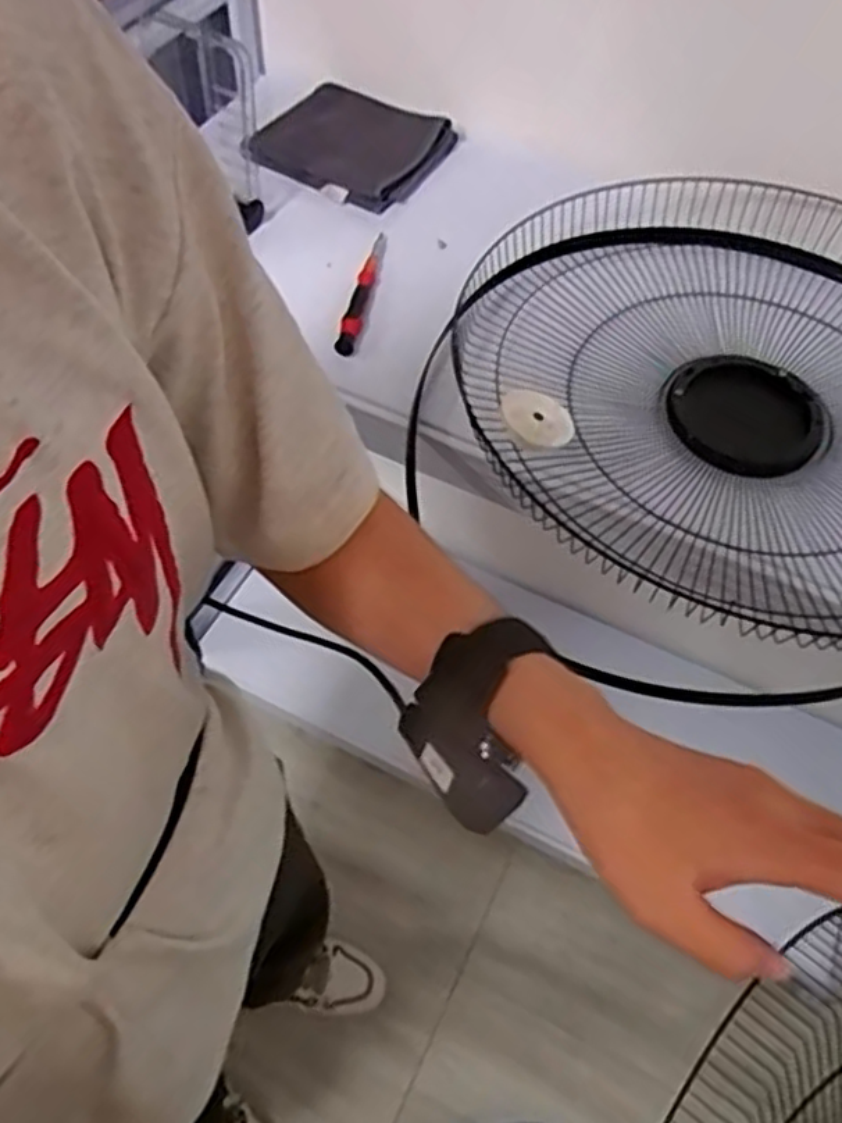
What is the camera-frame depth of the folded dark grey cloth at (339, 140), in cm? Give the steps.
Edges: (248, 150), (457, 135)
True size parallel to the image plane ≈ 22.0 cm
Apparent size = √((457 - 248)² + (150 - 135)²) = 210 px
Focal length ≈ 850 px
Depth = focal length × true size / apparent size = 850 × 22.0 / 210 = 89.0 cm
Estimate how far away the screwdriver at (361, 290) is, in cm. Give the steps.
Edges: (380, 233), (342, 357)
True size parallel to the image plane ≈ 11.6 cm
Apparent size = √((380 - 342)² + (357 - 233)²) = 130 px
Depth = focal length × true size / apparent size = 850 × 11.6 / 130 = 75.8 cm
